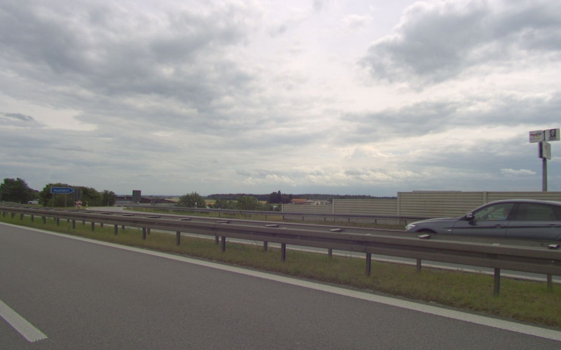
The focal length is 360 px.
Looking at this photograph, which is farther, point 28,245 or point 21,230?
point 21,230

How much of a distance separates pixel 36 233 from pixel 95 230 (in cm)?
244

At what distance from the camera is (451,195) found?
2135 centimetres

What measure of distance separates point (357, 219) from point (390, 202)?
7.96ft

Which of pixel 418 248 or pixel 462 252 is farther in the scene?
pixel 418 248

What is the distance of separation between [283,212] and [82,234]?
18028 mm

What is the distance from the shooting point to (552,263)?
4396mm

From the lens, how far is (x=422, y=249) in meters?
5.44

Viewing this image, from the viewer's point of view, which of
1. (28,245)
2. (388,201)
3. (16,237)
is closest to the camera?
(28,245)

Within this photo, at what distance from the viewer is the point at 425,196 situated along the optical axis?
73.3 feet

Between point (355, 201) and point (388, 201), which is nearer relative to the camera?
point (388, 201)

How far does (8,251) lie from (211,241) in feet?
18.2

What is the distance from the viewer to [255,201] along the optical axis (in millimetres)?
55072

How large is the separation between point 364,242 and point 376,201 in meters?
19.0

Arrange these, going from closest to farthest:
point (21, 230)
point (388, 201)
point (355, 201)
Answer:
point (21, 230) → point (388, 201) → point (355, 201)

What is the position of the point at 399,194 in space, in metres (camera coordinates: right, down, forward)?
(7.73, 1.28, 23.39)

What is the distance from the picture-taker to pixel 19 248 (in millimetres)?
10293

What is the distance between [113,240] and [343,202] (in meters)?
17.5

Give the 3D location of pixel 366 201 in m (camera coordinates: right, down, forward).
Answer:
(5.93, 1.79, 24.94)

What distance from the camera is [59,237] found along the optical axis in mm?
13004

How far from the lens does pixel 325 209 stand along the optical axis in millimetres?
27207

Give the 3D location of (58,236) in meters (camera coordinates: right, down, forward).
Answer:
(-8.29, 2.25, 13.50)

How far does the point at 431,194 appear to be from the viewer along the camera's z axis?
871 inches
